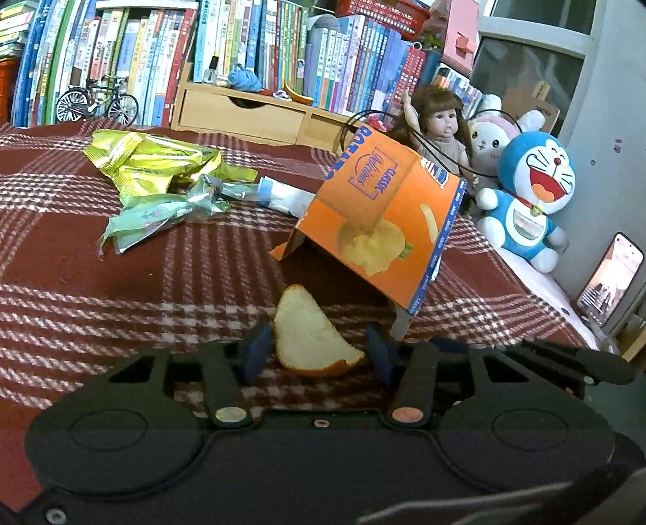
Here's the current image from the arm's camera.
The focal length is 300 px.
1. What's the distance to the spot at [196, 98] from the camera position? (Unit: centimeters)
About 46.1 cm
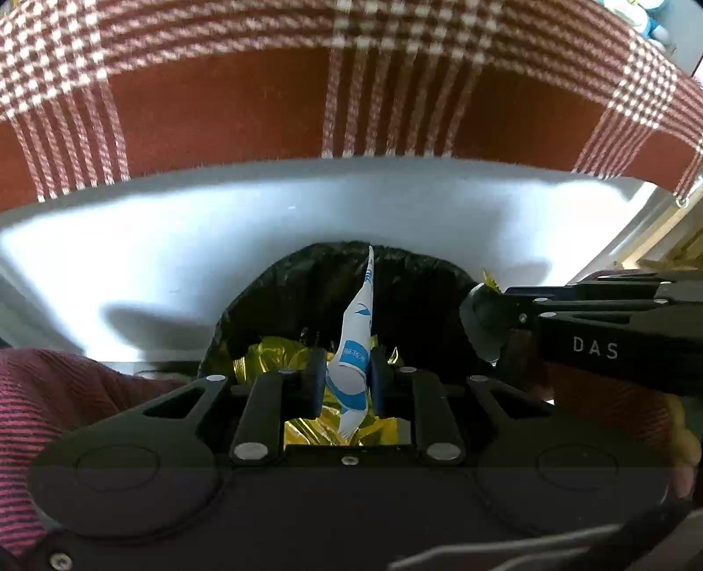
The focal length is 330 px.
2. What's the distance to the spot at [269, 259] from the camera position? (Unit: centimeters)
About 34.9 cm
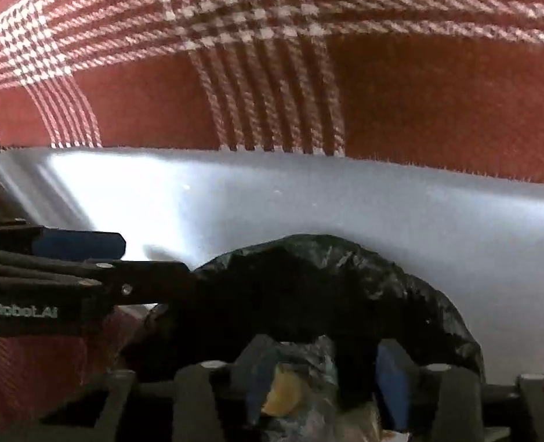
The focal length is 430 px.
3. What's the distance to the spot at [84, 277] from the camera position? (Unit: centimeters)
About 15.1 cm
